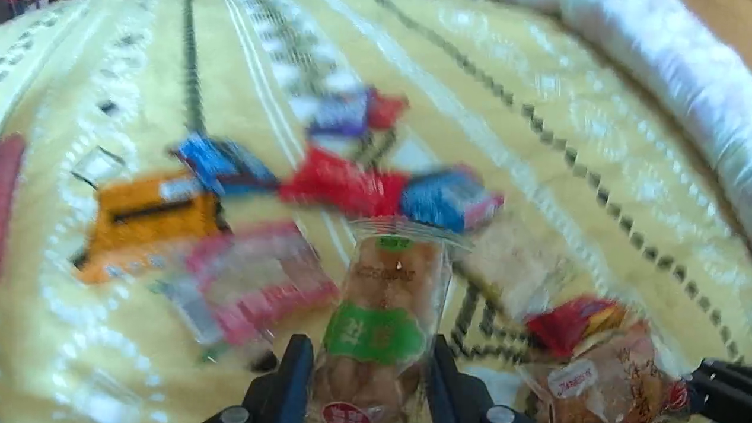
How far does the yellow bedspread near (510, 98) lie from the point of view of this shot?

36.8 cm

Guess the length of the green label near (385, 336).

3.1 cm

